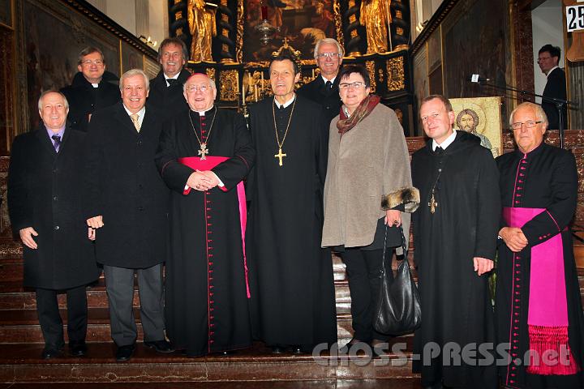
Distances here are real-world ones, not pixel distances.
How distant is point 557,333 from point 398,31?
12534mm

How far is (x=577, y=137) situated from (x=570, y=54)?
1390 millimetres

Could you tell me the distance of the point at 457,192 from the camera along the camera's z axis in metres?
3.40

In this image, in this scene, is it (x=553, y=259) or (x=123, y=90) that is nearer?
(x=553, y=259)

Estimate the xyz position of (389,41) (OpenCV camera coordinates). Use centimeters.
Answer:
(258, -403, 1482)

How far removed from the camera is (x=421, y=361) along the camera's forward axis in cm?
354

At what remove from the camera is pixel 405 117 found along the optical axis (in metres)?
14.2

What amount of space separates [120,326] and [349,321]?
5.91 feet

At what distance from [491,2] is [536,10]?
1.35 metres

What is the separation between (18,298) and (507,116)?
731cm

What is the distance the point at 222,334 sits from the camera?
396 centimetres

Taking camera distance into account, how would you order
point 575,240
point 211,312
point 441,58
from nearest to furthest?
1. point 211,312
2. point 575,240
3. point 441,58

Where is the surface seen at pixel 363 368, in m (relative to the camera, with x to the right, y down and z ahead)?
(0.49, 1.20, 3.88)

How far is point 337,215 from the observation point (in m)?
3.76

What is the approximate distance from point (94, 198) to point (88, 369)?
3.98ft

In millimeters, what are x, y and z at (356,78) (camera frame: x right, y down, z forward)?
(423, -764, 3689)

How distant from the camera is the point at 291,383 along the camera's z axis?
12.6 ft

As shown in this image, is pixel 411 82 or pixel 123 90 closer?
pixel 123 90

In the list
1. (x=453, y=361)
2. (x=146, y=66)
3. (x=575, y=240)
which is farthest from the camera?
(x=146, y=66)

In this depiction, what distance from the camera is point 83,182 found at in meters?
4.04

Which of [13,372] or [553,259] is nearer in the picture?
[553,259]

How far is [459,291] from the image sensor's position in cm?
337

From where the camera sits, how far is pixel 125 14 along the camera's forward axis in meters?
13.0
